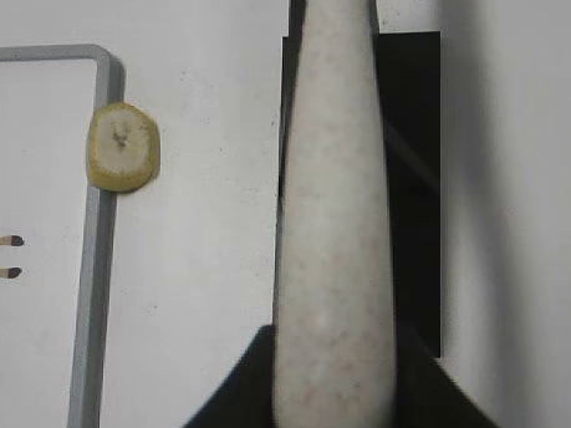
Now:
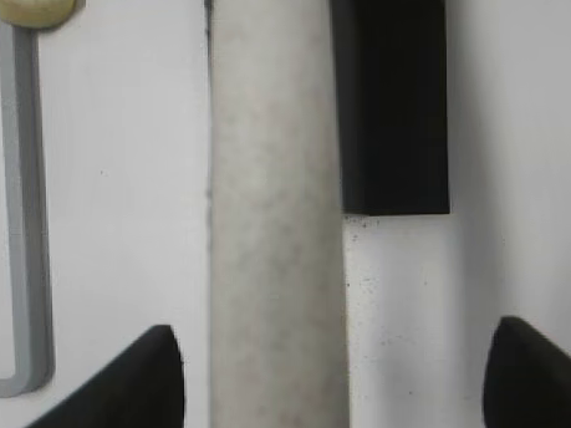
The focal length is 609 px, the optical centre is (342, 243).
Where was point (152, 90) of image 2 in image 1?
[205, 243]
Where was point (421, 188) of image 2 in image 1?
[417, 335]
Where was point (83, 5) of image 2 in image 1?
[157, 175]
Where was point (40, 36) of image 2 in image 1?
[119, 197]
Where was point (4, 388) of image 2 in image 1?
out of view
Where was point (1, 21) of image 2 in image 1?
[92, 186]
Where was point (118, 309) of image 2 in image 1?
[158, 424]
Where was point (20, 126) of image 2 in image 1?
[95, 267]
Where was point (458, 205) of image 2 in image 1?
[447, 351]
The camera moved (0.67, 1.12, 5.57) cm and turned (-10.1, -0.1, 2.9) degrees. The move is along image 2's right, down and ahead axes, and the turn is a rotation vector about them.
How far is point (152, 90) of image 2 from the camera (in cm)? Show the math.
Match in image 1: (205, 243)
Lens distortion: small
With the camera's turn undone = (205, 243) rotated by (10.1, 0.1, -2.9) degrees = (202, 142)
Shift in y = 142 - 90 = 52 px
Pixels from centre = 142 - 243 = -101 px
Depth = (focal length * move down - pixels from centre * move ahead) / shift = (609 * 1.12 - (-101) * 5.57) / 52 = (682.08 - (-562.57)) / 52 = 1244.65 / 52 = 23.9 cm
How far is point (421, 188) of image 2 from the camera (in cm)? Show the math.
Match in image 1: (417, 335)
Lens distortion: small
With the camera's turn undone = (417, 335) rotated by (10.1, 0.1, -2.9) degrees = (419, 223)
Shift in y = 223 - 188 = 35 px
Pixels from centre = 223 - 243 = -20 px
Depth = (focal length * move down - pixels from centre * move ahead) / shift = (609 * 1.12 - (-20) * 5.57) / 35 = (682.08 - (-111.4)) / 35 = 793.48 / 35 = 22.7 cm
